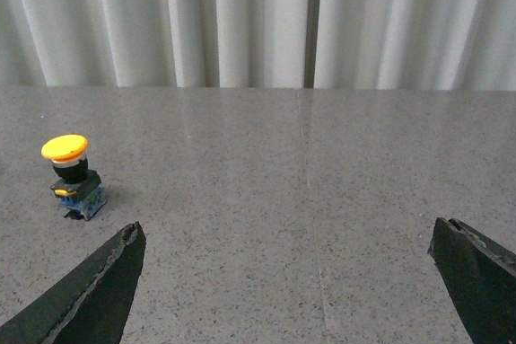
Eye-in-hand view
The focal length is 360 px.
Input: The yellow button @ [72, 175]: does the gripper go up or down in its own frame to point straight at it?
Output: It's down in the gripper's frame.
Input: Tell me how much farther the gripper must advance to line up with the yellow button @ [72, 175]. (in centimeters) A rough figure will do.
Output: Still 19 centimeters.
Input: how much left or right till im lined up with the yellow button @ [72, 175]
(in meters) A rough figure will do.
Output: I'd say 0.17 meters to the left.
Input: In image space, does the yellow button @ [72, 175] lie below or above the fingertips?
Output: The yellow button @ [72, 175] appears above the fingertips in the photo.
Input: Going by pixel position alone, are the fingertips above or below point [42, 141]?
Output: In the picture, the fingertips are below point [42, 141].
